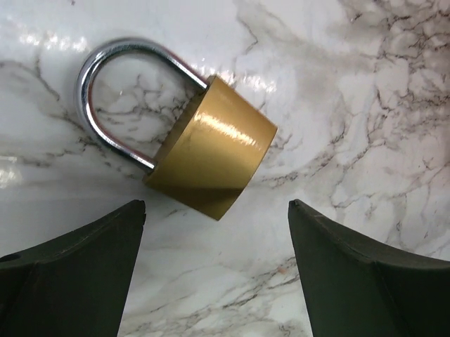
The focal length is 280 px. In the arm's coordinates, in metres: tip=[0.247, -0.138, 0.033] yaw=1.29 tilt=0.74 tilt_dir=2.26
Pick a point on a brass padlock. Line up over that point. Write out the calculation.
Brass padlock: pixel (209, 156)
Spot straight below the gripper: (211, 203)
Error right in the image: about -0.002 m
Error up in the image: about 0.028 m
Image right, in the arm's axes = (cos(yaw), sin(yaw)) = (cos(1.29), sin(1.29)) = (0.277, 0.961)
Image up, in the arm's axes = (-sin(yaw), cos(yaw)) = (-0.961, 0.277)
Move = error right * image right + error up * image up = -0.002 * (0.277, 0.961) + 0.028 * (-0.961, 0.277) = (-0.027, 0.006) m
Target = tip + move = (0.247, -0.138) + (-0.027, 0.006) = (0.220, -0.132) m
Distance to move = sqrt((-0.027)^2 + 0.006^2) = 0.028 m
Lined up to begin with (within 0.02 m)? 0.028 >= 0.02, so no
